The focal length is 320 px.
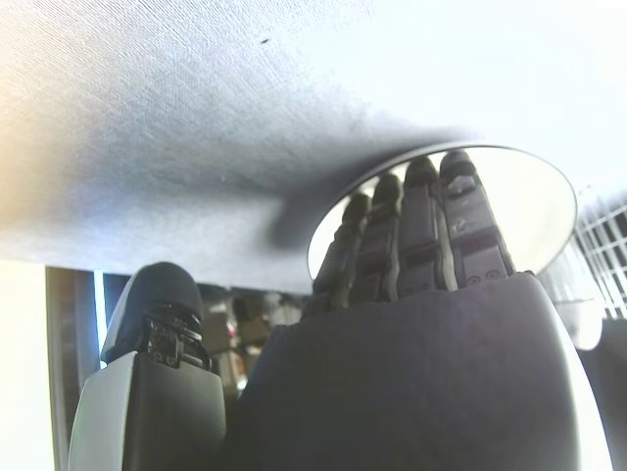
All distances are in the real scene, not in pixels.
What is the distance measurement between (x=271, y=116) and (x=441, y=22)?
0.069 metres

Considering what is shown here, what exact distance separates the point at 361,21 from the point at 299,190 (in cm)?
11.0

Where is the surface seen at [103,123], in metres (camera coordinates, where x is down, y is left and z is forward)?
(-0.045, 0.081, 0.112)

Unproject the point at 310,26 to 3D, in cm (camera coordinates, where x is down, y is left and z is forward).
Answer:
(-6.7, 0.8, 9.7)

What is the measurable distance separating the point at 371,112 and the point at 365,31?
0.041 metres

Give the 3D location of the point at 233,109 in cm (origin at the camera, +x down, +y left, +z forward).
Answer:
(-5.3, 3.8, 12.2)

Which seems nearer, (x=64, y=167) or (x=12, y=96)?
(x=12, y=96)

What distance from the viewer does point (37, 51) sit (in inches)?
3.26

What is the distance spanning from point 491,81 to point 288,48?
0.094 metres

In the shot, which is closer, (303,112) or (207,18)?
(207,18)

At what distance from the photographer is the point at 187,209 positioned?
0.188 m

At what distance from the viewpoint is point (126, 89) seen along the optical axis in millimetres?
102

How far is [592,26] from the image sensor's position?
12.4cm

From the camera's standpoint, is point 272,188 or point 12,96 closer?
point 12,96

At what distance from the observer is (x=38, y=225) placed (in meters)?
0.163

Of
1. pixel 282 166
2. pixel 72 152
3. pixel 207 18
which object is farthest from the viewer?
pixel 282 166

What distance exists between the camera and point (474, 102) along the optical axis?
155mm

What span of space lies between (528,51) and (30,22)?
0.540 feet

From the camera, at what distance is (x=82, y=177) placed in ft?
0.449

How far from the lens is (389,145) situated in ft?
0.573

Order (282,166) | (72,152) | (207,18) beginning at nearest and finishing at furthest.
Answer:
(207,18) → (72,152) → (282,166)

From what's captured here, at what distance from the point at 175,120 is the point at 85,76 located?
30 mm

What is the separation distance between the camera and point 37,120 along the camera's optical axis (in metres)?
0.104
